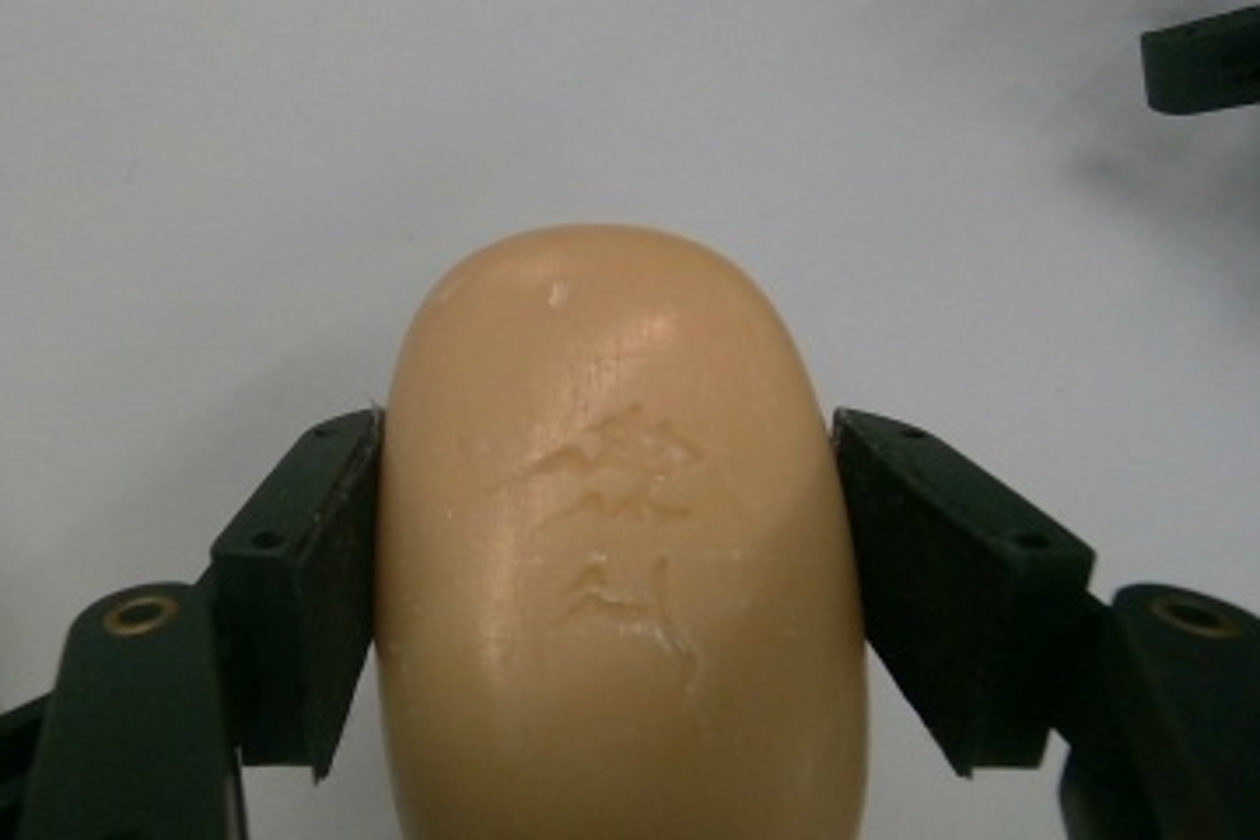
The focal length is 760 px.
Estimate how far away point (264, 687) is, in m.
0.070
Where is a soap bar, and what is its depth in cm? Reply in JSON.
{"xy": [617, 635], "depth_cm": 7.4}
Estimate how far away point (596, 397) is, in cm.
8.3
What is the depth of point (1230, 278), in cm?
20.7
